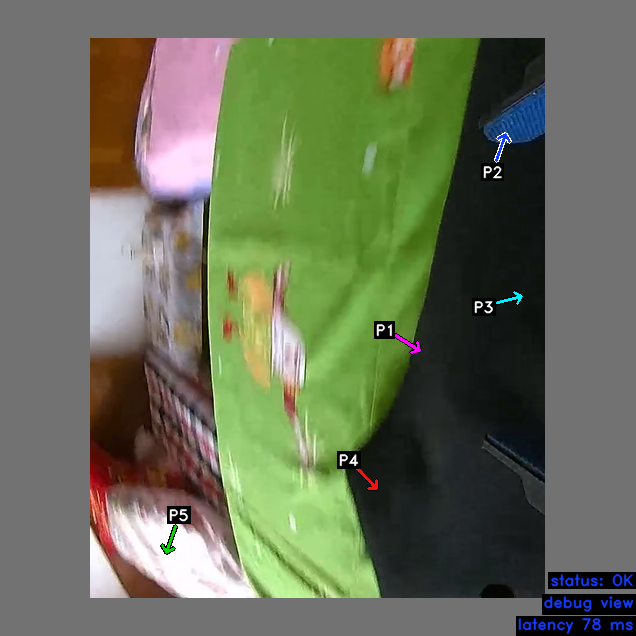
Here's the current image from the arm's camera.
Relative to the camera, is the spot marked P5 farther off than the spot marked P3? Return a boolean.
true
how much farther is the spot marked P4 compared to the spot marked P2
0.119 metres
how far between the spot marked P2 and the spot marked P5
1.544 metres
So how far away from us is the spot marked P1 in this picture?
0.188 metres
